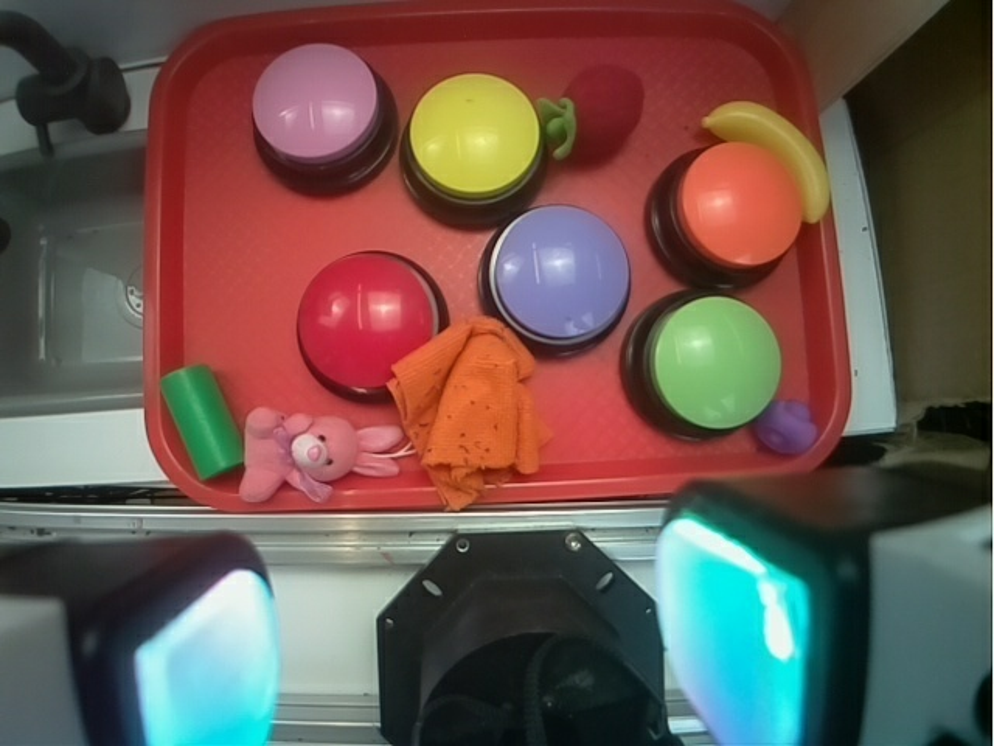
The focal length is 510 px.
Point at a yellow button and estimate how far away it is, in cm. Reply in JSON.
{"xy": [471, 139], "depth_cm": 27.4}
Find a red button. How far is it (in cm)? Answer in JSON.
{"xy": [365, 316], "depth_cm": 27.2}
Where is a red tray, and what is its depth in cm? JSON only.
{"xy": [210, 297], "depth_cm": 30.3}
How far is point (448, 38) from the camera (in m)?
0.315
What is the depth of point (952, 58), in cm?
24.7
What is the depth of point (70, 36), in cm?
29.5
